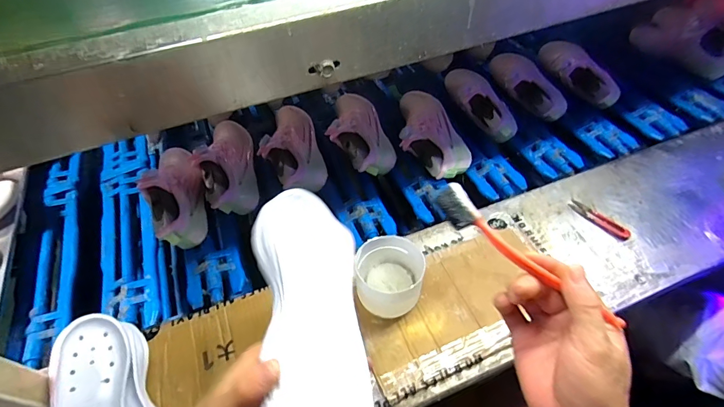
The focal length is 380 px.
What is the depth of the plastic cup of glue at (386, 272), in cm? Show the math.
Opposite edges: (391, 235), (391, 319)
True size across the view ~ 11.9 cm
Size in the image = 319 - 235 = 84 px
Depth = focal length * true size / size in the image = 380 * 11.9 / 84 = 53.8 cm
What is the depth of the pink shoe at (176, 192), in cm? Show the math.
Opposite edges: (162, 152), (197, 245)
True size across the view ~ 18.3 cm
Size in the image = sqrt((197 - 162)**2 + (245 - 152)**2) = 99 px
Depth = focal length * true size / size in the image = 380 * 18.3 / 99 = 70.2 cm
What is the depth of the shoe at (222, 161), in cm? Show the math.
Opposite edges: (227, 119), (239, 214)
True size across the view ~ 18.6 cm
Size in the image = sqrt((239 - 227)**2 + (214 - 119)**2) = 96 px
Depth = focal length * true size / size in the image = 380 * 18.6 / 96 = 73.6 cm
